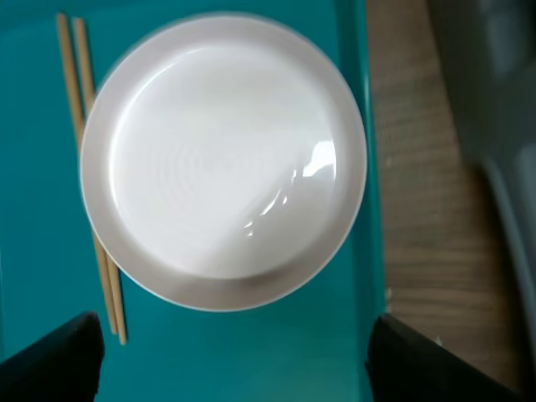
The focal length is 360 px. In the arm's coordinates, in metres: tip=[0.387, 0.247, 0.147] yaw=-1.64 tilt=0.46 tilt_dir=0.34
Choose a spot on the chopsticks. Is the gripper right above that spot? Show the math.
Chopsticks: pixel (73, 112)
Where the gripper would land: (278, 250)
Offset right in the picture ≈ -0.156 m
Offset up in the picture ≈ 0.099 m
Picture right, in the arm's axes = (cos(yaw), sin(yaw)) = (cos(-1.64), sin(-1.64)) = (-0.069, -0.998)
Picture up, in the arm's axes = (-sin(yaw), cos(yaw)) = (0.998, -0.069)
Move = offset right × picture right + offset up × picture up = -0.156 × (-0.069, -0.998) + 0.099 × (0.998, -0.069) = (0.110, 0.149) m
New position = tip + move = (0.387, 0.247) + (0.110, 0.149) = (0.497, 0.396) m
Distance to move = √(0.110² + 0.149²) = 0.185 m
Lined up (within 0.02 m)? 0.185 ≥ 0.02, so no
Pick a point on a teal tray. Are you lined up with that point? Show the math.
Teal tray: pixel (3, 112)
Where the gripper would land: (278, 250)
Offset right in the picture ≈ -0.222 m
Offset up in the picture ≈ 0.103 m
Picture right, in the arm's axes = (cos(yaw), sin(yaw)) = (cos(-1.64), sin(-1.64)) = (-0.069, -0.998)
Picture up, in the arm's axes = (-sin(yaw), cos(yaw)) = (0.998, -0.069)
Move = offset right × picture right + offset up × picture up = -0.222 × (-0.069, -0.998) + 0.103 × (0.998, -0.069) = (0.118, 0.214) m
New position = tip + move = (0.387, 0.247) + (0.118, 0.214) = (0.505, 0.461) m
Distance to move = √(0.118² + 0.214²) = 0.244 m
Lined up (within 0.02 m)? 0.244 ≥ 0.02, so no
